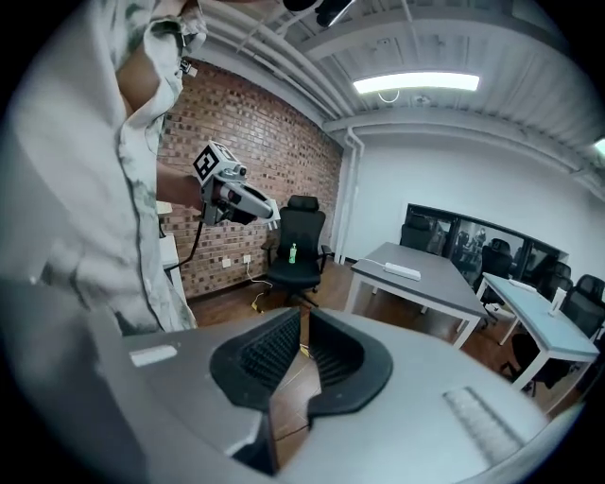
The black office chair @ (x=298, y=242) is how far from the spot at pixel (x=357, y=157) (metres)? Just the number.
Answer:
1.83
Would you say the black office chair @ (x=298, y=242) or the spot at pixel (x=415, y=261) is farther from the camera?
Answer:
black office chair @ (x=298, y=242)
Please estimate how far the spot at pixel (x=351, y=257) lies from the spot at pixel (x=250, y=201). Give it in metres. Just the number.
Answer:
2.48
Depth comparison between the spot at pixel (x=357, y=157) and the spot at pixel (x=262, y=254): which is farther?
Answer:
spot at pixel (x=357, y=157)
What's the range from the camera to the spot at pixel (x=250, y=201) (metres)? Just the number.
Answer:
0.23
